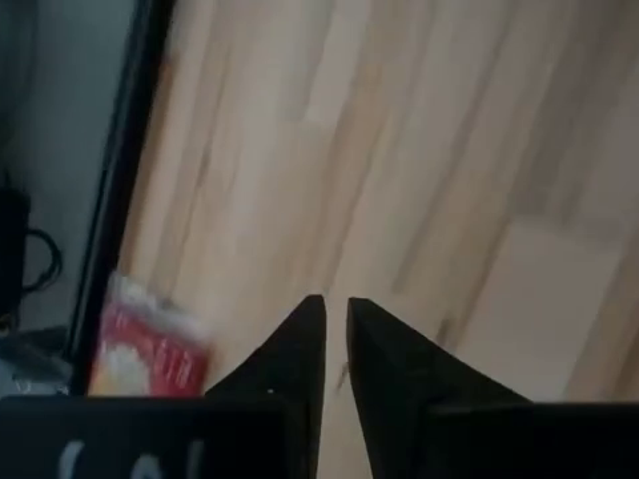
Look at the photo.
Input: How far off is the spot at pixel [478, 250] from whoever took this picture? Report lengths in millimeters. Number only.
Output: 193
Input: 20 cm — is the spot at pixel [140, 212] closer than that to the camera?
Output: no
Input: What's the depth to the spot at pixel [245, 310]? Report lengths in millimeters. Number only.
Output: 260
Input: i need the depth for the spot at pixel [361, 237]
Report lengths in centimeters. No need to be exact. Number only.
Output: 22
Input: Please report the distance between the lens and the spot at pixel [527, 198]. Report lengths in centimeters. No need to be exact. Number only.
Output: 18
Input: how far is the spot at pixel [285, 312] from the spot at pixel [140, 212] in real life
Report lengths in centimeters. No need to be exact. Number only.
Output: 15
